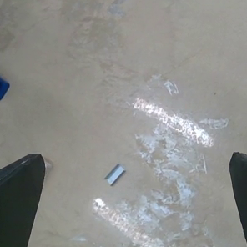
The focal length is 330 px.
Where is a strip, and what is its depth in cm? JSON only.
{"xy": [116, 174], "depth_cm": 41.7}
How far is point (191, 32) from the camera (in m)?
0.43
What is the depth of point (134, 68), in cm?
45.0
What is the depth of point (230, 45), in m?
0.41
